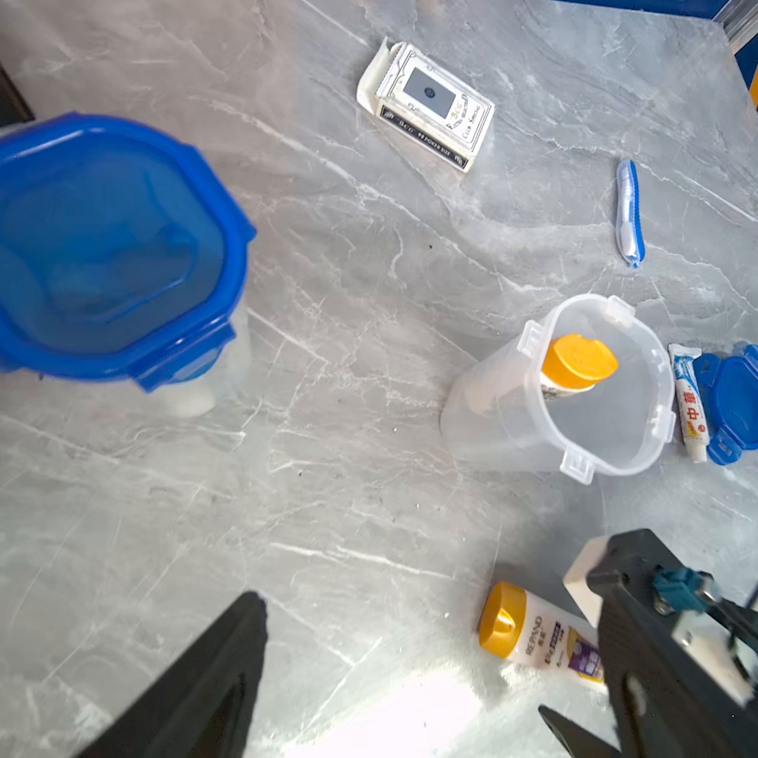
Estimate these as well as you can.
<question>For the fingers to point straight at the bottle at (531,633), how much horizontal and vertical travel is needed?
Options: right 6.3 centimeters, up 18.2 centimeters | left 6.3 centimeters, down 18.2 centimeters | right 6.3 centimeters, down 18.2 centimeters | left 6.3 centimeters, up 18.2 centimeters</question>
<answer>right 6.3 centimeters, down 18.2 centimeters</answer>
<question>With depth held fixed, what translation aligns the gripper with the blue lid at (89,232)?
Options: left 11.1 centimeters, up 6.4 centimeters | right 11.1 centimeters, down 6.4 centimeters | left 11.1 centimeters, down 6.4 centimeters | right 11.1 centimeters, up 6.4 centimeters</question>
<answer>left 11.1 centimeters, up 6.4 centimeters</answer>
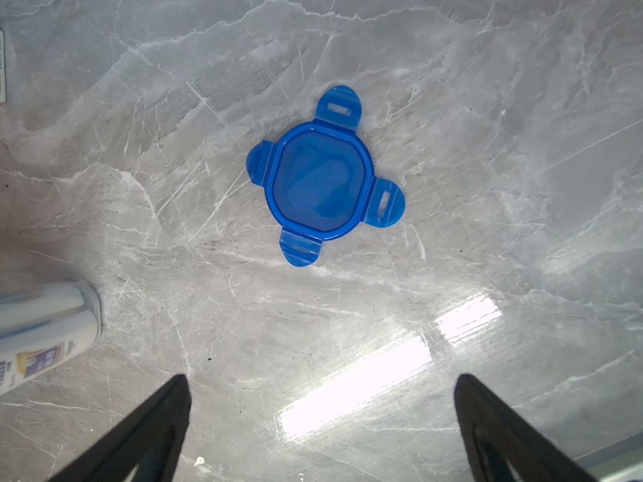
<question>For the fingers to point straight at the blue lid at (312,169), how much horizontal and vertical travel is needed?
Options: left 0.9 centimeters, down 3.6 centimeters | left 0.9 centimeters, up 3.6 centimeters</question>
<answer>left 0.9 centimeters, up 3.6 centimeters</answer>
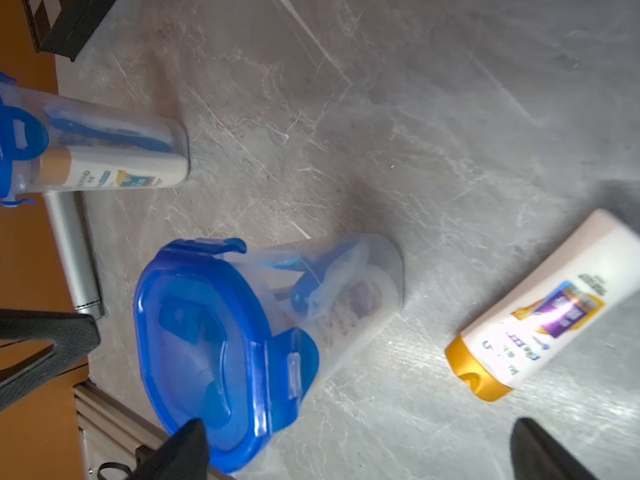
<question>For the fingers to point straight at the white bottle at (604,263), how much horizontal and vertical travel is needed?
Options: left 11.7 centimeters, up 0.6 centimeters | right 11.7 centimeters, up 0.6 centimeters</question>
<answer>right 11.7 centimeters, up 0.6 centimeters</answer>
